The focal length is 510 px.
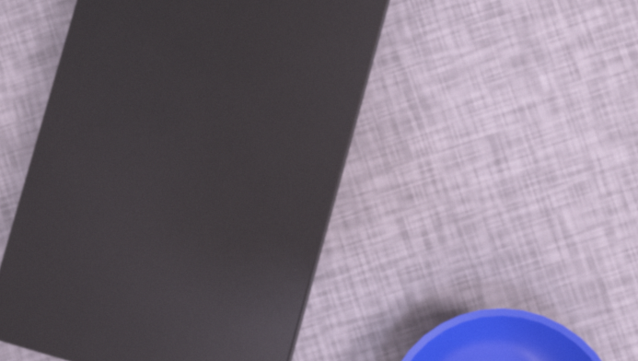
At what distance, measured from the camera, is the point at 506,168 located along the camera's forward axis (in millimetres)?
243

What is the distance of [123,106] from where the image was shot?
218 millimetres

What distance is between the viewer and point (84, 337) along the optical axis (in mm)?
218

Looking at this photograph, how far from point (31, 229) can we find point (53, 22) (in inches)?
4.26

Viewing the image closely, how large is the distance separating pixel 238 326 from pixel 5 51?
183 millimetres

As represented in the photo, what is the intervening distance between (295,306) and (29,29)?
0.192 metres

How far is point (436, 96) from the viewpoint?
0.808 ft

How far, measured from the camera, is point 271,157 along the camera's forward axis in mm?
213

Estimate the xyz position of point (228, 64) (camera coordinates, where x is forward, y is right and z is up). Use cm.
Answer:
(21.5, -3.8, 4.8)

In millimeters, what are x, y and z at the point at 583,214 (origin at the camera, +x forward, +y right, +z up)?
(240, 127, -16)

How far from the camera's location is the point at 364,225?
0.814 feet

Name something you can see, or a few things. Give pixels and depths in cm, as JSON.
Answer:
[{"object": "box", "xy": [191, 162], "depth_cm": 21.6}]

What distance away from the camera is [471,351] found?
0.240 metres

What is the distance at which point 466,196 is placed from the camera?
0.802 ft
